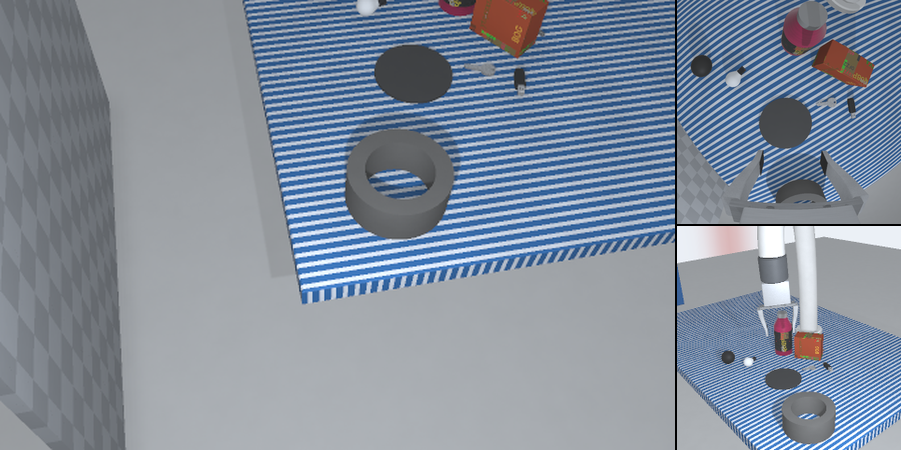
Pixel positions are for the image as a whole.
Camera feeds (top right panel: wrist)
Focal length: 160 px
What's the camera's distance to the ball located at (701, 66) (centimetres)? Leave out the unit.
21.9
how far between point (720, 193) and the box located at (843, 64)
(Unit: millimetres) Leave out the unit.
791
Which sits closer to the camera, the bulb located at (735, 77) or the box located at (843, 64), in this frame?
box
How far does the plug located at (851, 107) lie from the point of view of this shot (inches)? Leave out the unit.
11.2
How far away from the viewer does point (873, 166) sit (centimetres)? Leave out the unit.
33.8
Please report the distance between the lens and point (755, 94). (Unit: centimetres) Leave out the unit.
27.5
